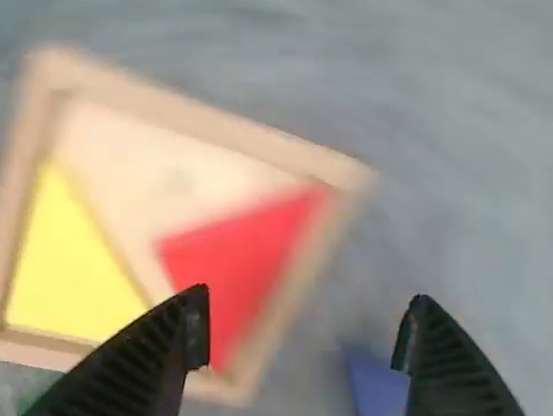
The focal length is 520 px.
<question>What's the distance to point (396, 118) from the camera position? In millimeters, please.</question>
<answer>Looks like 199 mm.</answer>
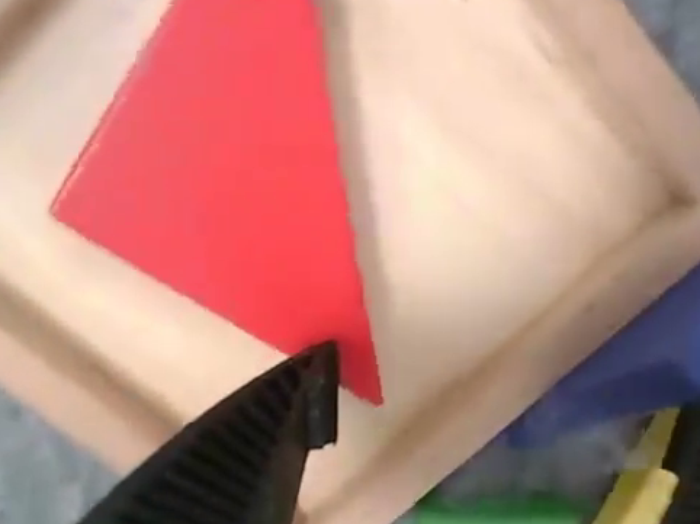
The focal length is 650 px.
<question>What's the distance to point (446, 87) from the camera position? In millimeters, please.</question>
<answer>Looks like 116 mm.</answer>
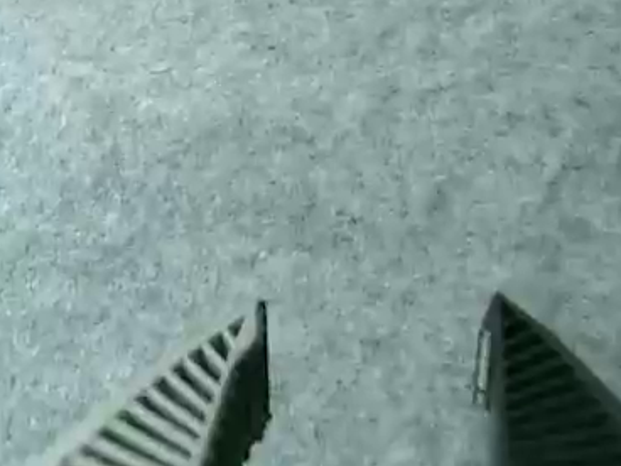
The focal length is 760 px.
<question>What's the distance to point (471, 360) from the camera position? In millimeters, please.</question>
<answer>Looks like 185 mm.</answer>
